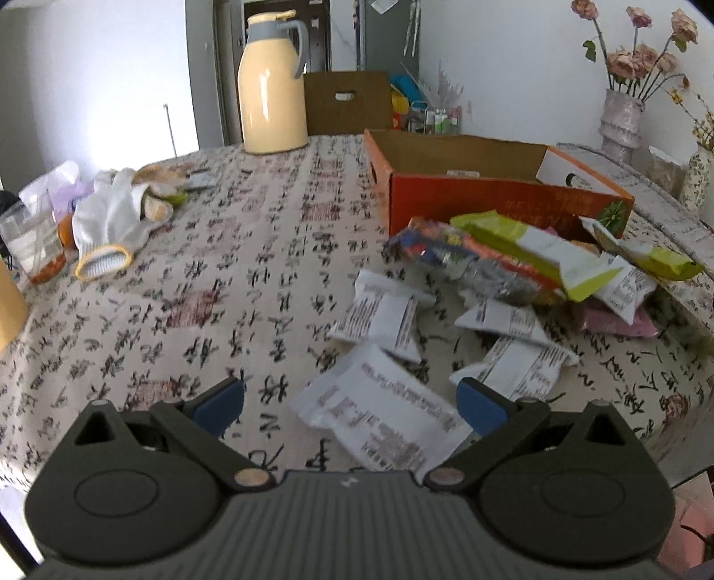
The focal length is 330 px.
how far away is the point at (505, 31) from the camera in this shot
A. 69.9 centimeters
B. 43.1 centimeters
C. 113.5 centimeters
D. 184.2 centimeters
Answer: C
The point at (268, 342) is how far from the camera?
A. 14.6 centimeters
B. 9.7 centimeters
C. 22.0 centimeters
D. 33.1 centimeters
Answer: C
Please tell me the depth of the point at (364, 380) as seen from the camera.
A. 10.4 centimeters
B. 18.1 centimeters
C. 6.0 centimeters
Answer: B
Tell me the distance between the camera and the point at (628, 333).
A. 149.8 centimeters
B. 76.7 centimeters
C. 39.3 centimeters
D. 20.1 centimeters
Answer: D
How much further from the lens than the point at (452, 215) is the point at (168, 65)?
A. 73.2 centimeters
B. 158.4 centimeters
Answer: B
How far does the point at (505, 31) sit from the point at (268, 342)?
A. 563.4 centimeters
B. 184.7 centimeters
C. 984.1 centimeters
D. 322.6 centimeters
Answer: B
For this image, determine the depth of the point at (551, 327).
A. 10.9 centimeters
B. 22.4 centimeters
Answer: B
